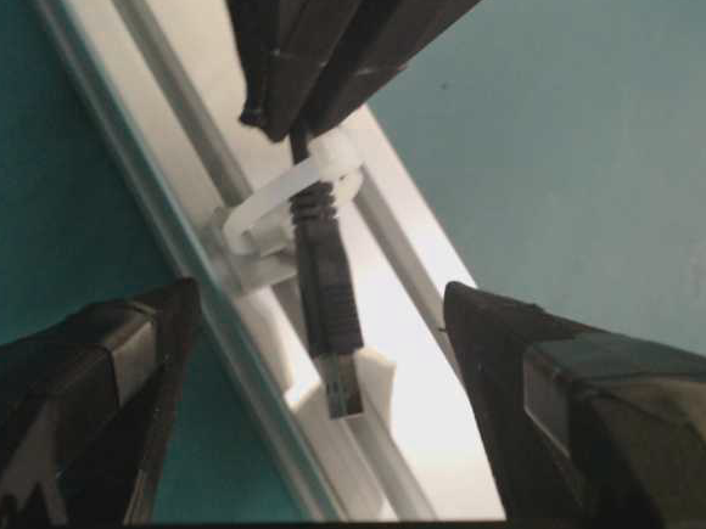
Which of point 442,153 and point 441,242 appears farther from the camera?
point 442,153

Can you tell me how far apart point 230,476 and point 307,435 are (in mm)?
27

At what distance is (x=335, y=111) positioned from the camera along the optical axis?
13.3 cm

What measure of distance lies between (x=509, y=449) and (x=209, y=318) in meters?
0.074

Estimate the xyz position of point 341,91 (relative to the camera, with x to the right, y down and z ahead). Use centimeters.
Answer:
(-0.2, -2.9, 12.9)

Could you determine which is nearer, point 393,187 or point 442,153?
point 393,187

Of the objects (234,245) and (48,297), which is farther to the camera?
(48,297)

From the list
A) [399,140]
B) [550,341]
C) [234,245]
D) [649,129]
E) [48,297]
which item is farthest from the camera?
[649,129]

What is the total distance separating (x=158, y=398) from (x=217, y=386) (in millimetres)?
43

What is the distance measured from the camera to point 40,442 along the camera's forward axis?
3.45 inches

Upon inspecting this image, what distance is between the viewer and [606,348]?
108mm

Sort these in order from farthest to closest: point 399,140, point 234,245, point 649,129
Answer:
point 649,129, point 399,140, point 234,245

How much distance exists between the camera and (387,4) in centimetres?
11.5

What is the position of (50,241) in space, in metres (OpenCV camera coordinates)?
(-0.071, -0.005, 0.181)

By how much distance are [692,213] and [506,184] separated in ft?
0.214

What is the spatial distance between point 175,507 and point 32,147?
0.093 m

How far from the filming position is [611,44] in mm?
263

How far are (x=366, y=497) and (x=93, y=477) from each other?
0.058 m

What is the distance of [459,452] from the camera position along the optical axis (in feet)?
0.555

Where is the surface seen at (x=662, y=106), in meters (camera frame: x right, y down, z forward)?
(0.104, -0.053, 0.259)

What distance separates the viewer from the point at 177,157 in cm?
16.6

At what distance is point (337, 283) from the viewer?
0.459 feet

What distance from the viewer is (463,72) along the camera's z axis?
23.9 cm
